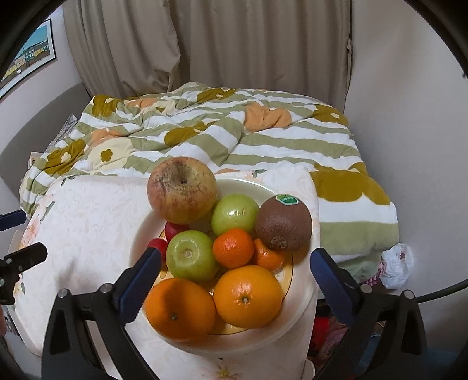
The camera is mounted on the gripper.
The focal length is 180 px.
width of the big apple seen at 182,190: 6.9 cm
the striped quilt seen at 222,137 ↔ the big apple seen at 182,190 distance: 48.6 cm
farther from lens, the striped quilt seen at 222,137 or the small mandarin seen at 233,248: the striped quilt
